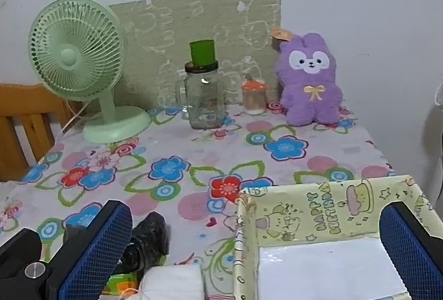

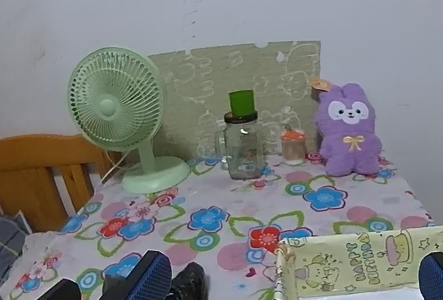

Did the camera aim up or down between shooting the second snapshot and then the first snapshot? down
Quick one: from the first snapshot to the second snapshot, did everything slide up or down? down
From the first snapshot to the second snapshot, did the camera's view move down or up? up
